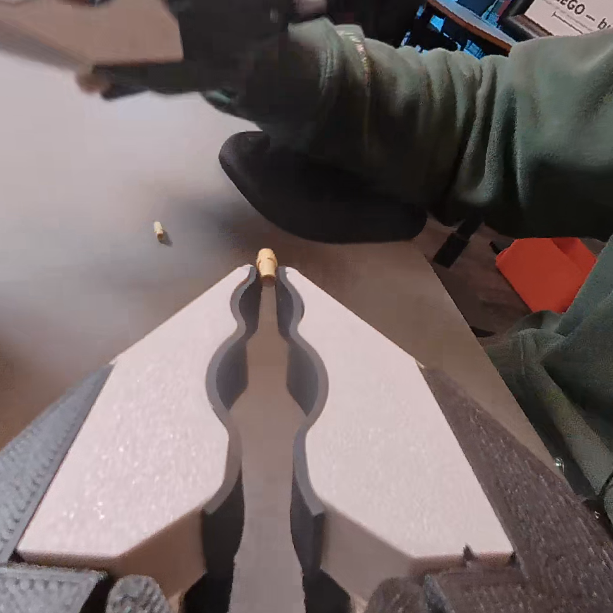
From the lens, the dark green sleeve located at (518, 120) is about 0.390 metres away.
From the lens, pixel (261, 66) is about 0.301 metres away.
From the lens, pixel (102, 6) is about 0.184 metres away.
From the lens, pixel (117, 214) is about 0.288 metres away.
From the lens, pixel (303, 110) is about 0.338 metres away.
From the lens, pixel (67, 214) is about 0.268 metres away.
